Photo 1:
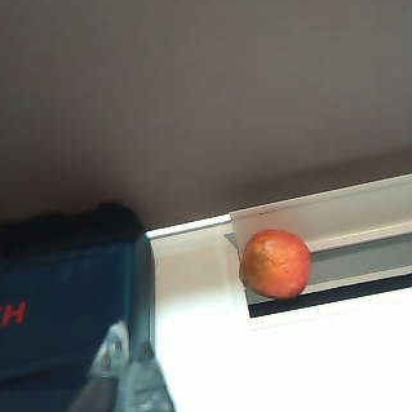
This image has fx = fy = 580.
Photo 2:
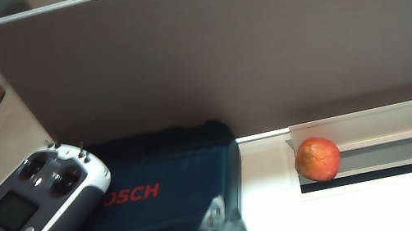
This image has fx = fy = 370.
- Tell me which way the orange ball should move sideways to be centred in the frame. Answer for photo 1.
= left
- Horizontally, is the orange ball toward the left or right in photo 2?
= right
